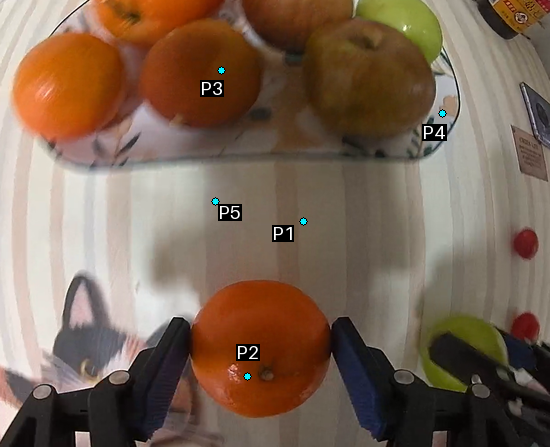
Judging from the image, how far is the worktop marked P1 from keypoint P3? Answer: 8.9 cm.
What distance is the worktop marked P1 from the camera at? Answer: 15.3 cm.
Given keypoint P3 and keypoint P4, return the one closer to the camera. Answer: Keypoint P3.
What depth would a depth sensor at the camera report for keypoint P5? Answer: 14.7 cm.
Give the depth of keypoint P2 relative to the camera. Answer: 8.9 cm.
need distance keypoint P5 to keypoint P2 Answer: 9.0 cm.
